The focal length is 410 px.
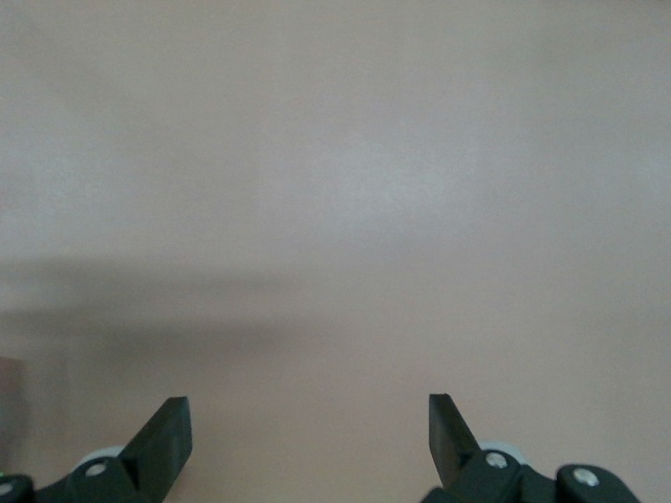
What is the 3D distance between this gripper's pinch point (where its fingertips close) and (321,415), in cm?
52.8

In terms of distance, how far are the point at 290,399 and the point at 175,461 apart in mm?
535

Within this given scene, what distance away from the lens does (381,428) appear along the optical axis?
65.7 centimetres

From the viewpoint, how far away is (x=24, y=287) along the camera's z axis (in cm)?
61.3

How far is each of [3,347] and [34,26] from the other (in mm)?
480

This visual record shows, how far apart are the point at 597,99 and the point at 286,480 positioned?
77.9 centimetres

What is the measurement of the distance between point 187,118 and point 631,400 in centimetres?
84.5

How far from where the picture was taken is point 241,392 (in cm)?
64.2

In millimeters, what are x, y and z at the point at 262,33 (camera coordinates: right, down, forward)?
(-111, -325, 594)

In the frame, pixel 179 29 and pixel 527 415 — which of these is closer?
pixel 179 29

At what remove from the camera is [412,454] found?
66.3cm

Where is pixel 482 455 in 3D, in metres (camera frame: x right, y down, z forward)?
(0.038, 0.054, 0.107)

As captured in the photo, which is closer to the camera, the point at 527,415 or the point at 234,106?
the point at 234,106

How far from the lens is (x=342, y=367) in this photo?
64.6 centimetres

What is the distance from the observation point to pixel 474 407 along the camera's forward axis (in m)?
0.660

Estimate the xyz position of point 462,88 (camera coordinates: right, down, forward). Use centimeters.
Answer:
(18.9, -25.0, 61.3)

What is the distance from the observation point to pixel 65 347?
2.045 feet

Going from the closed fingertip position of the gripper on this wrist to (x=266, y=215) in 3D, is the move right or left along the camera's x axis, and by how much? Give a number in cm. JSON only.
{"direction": "left", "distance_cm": 9.8}

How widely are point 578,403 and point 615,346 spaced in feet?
0.372

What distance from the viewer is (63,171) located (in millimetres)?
600

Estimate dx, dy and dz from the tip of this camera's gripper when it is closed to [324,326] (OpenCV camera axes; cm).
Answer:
(-1.1, 5.6, 47.5)

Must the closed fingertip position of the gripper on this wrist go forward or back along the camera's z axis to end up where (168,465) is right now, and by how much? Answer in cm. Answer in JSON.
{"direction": "back", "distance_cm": 2.7}

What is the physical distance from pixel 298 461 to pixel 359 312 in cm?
26.4

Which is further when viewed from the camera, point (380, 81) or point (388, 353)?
point (388, 353)

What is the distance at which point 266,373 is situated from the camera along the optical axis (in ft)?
2.105
